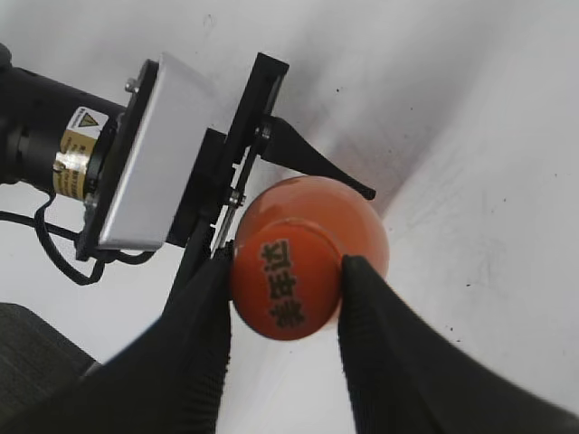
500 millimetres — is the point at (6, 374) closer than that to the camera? no
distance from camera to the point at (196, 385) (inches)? 3.1 inches
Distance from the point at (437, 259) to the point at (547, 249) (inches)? 3.0 inches
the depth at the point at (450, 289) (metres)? 0.336 metres
